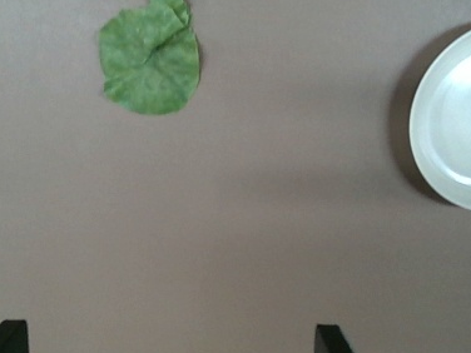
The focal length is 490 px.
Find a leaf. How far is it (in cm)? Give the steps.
Location: (147, 43)
Edge pixels: (99, 47), (195, 34)
Size in the image = sqrt((195 - 99)^2 + (47 - 34)^2) = 97 px
Real size: about 9.8 cm
Distance = focal length * real size / size in the image = 490 * 9.8 / 97 = 49.5 cm
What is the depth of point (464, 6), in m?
0.484
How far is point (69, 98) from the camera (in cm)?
50.9
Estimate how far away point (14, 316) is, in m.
0.568
